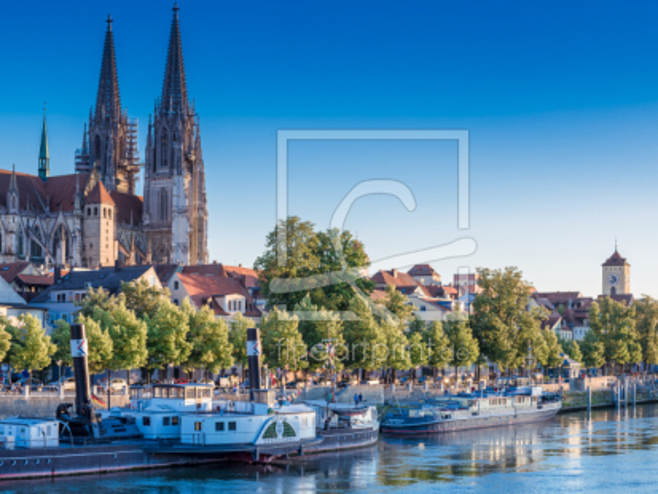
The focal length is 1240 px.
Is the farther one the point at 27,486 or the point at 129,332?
the point at 129,332

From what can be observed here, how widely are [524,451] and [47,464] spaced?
24227 mm

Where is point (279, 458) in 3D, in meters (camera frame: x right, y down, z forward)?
(-2.28, 9.76, 57.49)

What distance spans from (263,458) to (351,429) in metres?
7.32

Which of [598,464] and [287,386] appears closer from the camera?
[598,464]

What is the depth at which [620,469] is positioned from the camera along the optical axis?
178 feet

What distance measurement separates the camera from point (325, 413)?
212 feet

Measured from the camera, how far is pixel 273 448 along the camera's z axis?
2210 inches

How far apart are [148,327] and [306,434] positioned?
17.0 meters

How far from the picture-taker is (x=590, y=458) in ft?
192

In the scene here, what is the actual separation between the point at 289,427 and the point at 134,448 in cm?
771

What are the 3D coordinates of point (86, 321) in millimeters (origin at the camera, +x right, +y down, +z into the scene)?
(-13338, 4085, 68952)

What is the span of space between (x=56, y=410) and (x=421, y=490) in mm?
20145

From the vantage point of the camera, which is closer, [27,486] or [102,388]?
[27,486]

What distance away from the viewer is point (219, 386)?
74779 mm

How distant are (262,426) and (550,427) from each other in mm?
26292

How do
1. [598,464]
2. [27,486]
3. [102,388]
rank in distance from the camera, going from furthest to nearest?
1. [102,388]
2. [598,464]
3. [27,486]

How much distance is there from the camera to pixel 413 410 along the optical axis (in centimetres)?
7318

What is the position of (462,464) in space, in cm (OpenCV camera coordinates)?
(608, 988, 5620)

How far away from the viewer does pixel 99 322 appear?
69808 millimetres

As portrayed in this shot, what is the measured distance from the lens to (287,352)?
3017 inches

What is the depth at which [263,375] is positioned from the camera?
78945 mm

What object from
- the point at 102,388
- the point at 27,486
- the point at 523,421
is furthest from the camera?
the point at 523,421
